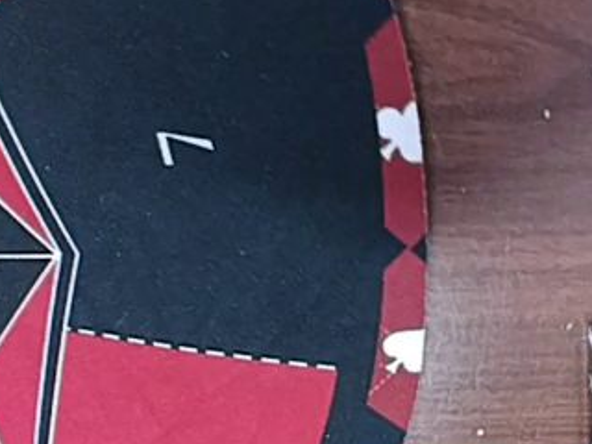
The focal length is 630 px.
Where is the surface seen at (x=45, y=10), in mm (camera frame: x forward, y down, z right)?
(146, -52, -65)

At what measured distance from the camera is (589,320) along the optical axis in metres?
0.16

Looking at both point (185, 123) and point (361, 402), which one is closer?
point (185, 123)

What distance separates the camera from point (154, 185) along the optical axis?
0.518 feet

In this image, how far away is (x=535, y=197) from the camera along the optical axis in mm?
153

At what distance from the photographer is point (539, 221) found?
6.10 inches

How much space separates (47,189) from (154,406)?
0.227 feet

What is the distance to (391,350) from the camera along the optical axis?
16.7 centimetres

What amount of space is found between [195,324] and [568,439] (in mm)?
119

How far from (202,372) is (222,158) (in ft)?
0.20

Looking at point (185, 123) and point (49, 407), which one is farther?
point (49, 407)

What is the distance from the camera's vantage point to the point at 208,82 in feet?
0.49

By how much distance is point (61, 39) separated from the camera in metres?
0.15

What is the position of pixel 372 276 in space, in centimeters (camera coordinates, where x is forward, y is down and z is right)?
(16.0, 1.4, 2.0)

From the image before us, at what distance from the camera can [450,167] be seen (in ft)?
0.50

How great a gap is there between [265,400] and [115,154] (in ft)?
0.26

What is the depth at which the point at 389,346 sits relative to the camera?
0.546ft

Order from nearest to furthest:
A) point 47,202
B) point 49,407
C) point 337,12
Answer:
point 337,12 < point 47,202 < point 49,407

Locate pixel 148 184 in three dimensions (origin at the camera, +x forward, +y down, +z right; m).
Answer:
(0.158, -0.009, -0.038)

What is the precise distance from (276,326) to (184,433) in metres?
0.05

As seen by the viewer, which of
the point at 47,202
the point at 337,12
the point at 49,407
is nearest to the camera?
the point at 337,12

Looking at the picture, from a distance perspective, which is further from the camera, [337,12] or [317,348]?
[317,348]

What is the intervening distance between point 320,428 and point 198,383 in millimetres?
37
